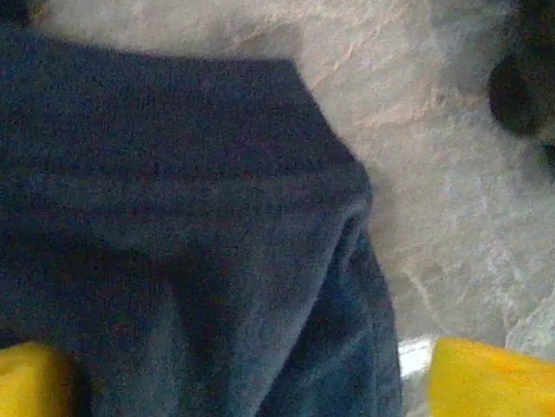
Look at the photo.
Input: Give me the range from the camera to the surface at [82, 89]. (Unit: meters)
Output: roughly 0.108 m
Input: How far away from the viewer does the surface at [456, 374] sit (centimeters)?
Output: roughly 8.9 cm
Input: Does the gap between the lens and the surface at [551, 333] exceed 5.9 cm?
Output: yes
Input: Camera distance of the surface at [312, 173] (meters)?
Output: roughly 0.114 m
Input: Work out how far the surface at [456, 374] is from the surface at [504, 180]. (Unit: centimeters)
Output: roughly 5.8 cm
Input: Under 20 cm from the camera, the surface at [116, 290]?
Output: yes
